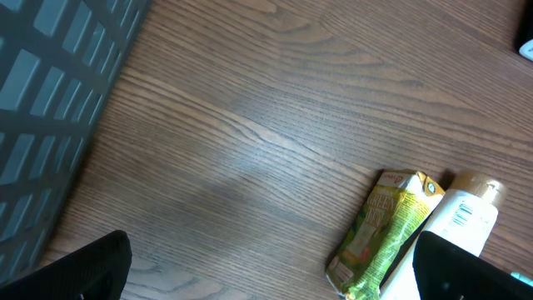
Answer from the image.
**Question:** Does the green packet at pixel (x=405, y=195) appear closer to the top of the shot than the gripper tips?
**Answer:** Yes.

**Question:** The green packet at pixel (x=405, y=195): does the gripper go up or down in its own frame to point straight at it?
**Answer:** Move down.

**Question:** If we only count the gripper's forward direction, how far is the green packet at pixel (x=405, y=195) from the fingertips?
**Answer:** About 0.130 m, forward only.

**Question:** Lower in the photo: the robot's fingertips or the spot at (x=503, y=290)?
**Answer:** In the photo, the spot at (x=503, y=290) appears lower than the robot's fingertips.

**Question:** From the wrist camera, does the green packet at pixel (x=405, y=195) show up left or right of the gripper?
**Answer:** For the green packet at pixel (x=405, y=195), it's right.

